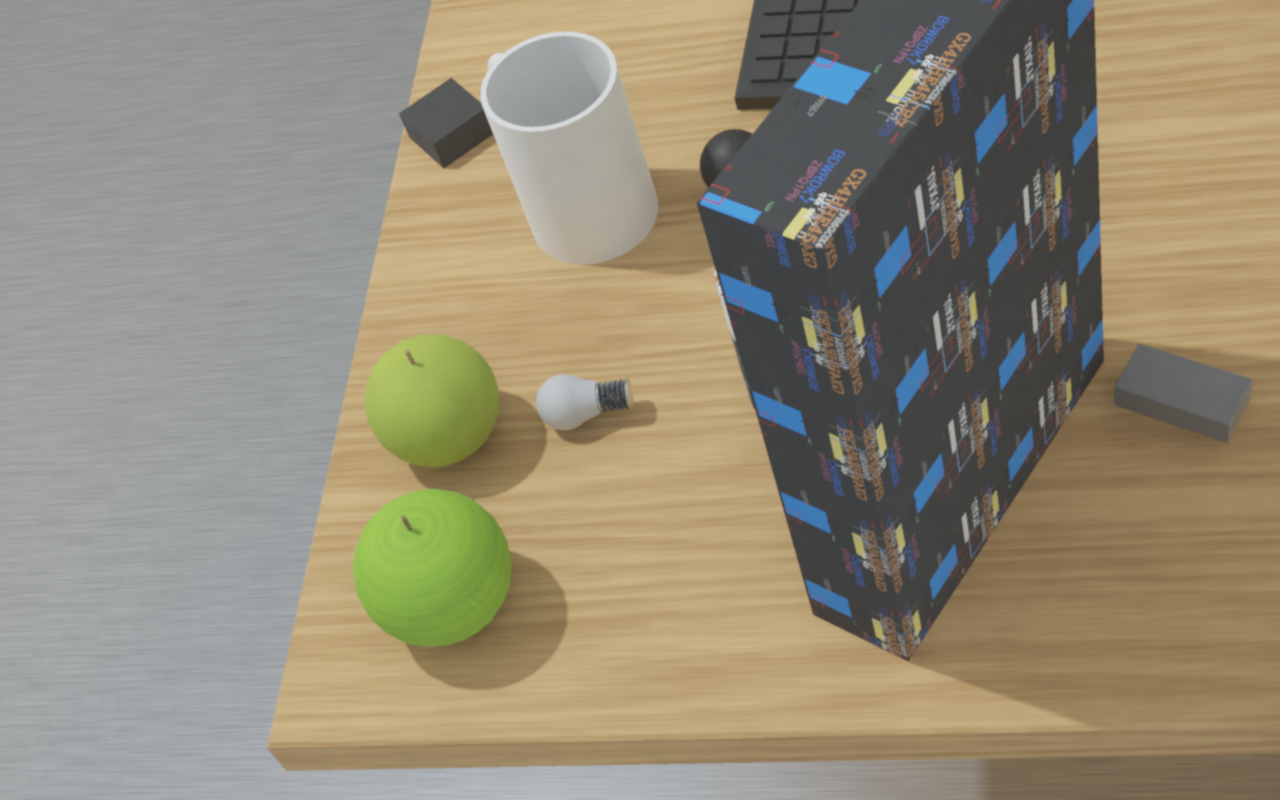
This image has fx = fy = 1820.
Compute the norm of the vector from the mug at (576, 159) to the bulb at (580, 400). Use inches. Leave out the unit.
5.1

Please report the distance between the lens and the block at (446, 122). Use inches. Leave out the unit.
43.2

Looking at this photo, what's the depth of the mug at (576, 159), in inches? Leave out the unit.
38.1

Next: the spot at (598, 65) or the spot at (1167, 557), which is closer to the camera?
spot at (1167, 557)

